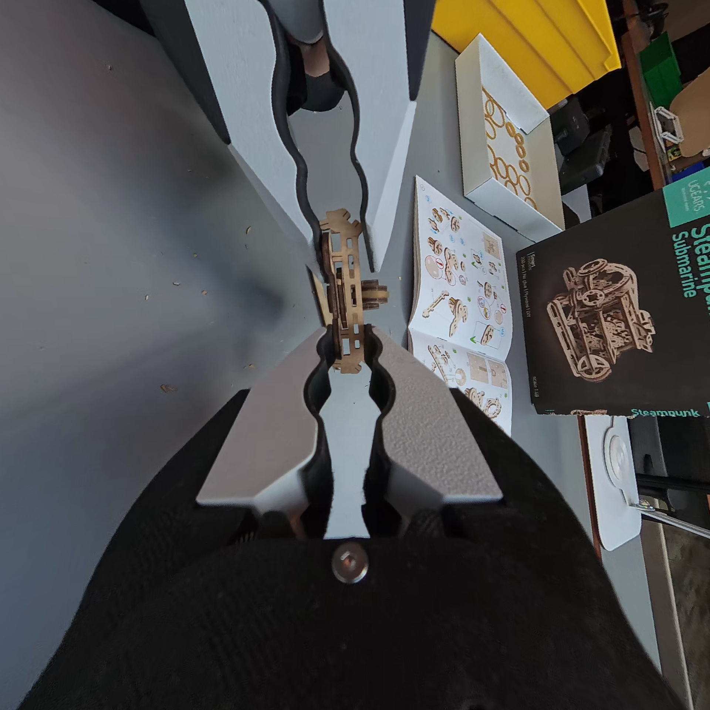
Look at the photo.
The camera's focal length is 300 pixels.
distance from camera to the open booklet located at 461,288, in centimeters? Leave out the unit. 27.5
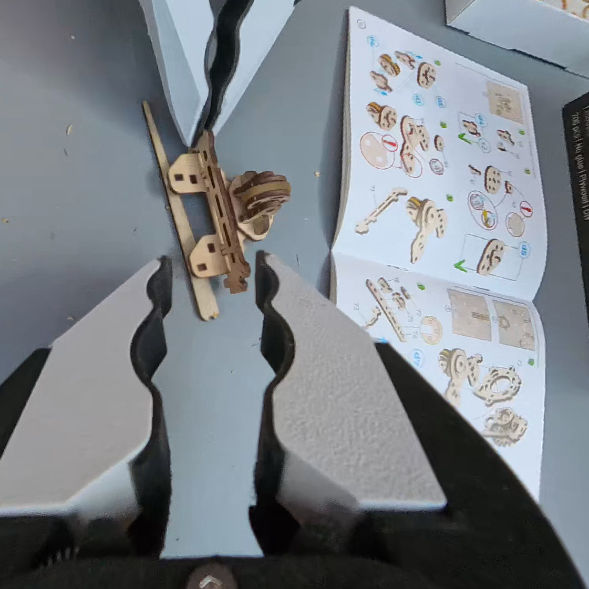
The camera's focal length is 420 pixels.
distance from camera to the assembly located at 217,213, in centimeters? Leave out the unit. 18.4
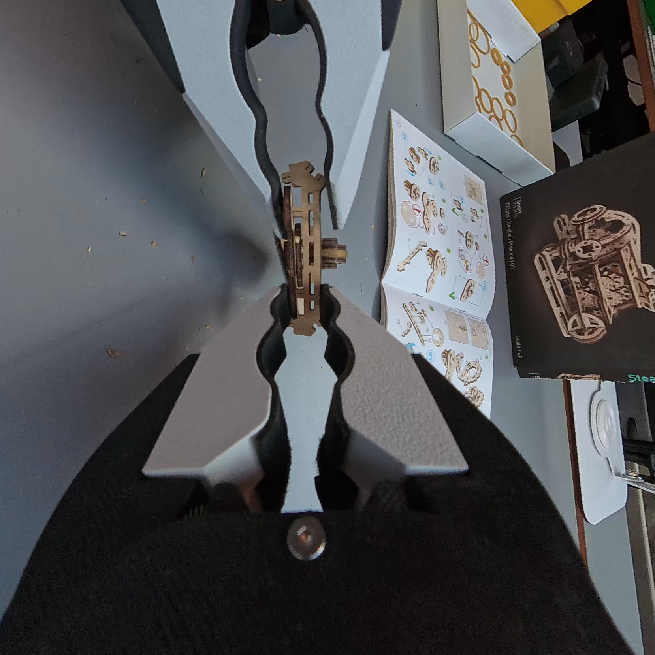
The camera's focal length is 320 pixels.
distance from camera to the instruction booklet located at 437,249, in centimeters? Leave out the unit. 26.1
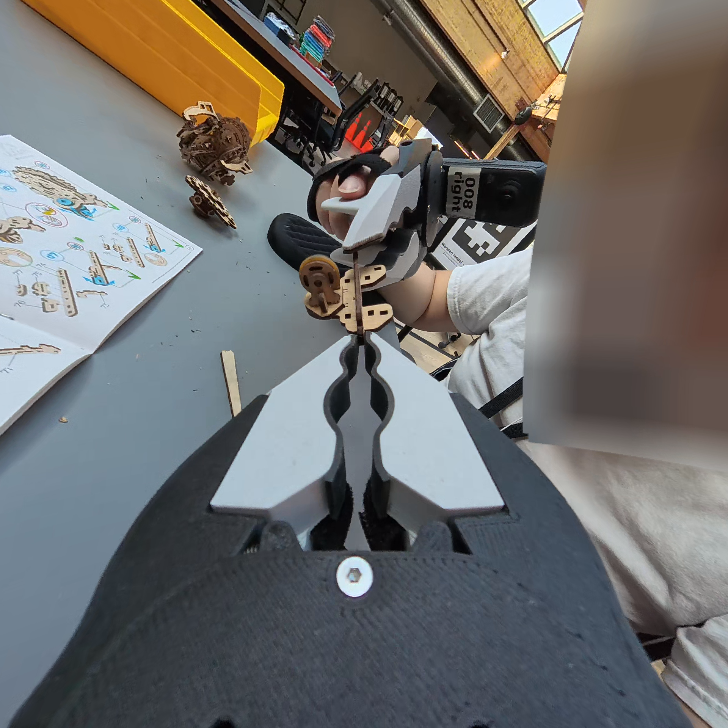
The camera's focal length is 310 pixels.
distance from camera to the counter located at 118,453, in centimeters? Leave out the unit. 14.7
